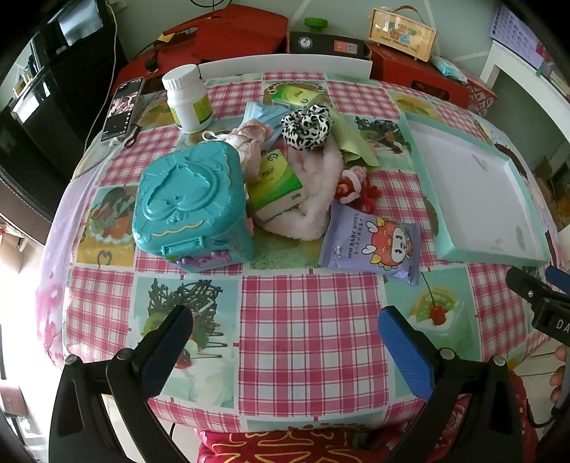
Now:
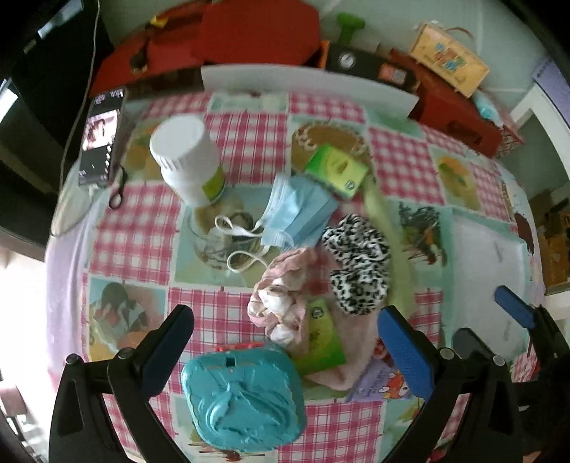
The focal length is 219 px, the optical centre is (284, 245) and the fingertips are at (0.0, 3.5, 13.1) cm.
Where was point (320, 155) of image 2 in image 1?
[281, 90]
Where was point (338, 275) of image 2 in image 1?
[287, 127]
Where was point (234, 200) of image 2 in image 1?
[219, 126]
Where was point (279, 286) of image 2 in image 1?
[238, 134]
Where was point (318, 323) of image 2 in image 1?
[273, 163]
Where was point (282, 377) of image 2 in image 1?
[222, 147]
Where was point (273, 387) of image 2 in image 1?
[212, 156]
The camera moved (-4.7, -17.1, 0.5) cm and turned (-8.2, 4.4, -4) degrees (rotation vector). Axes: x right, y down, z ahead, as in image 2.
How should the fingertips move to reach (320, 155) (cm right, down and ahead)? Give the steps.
Same point in image 1: (281, 90)
Lens distortion: too large to triangulate
Depth by eye ≈ 23.3 cm
Right of the camera ≈ 4.1 cm
Down from the camera ≈ -10.2 cm
From the fingertips = (right, down, depth) - fingertips = (4.1, -10.2, 23.3) - (0.0, 3.5, 13.1) = (4.1, -13.7, 10.2) cm
Between the fingers? no
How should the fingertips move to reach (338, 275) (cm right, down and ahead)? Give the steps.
Same point in image 1: (287, 127)
Lens distortion: too large to triangulate
Depth by eye ≈ 17.4 cm
Right of the camera ≈ 4.4 cm
Down from the camera ≈ 2.5 cm
From the fingertips = (right, down, depth) - fingertips = (4.4, 2.5, 17.4) - (0.0, 3.5, 13.1) = (4.4, -1.0, 4.3) cm
Between the fingers? no
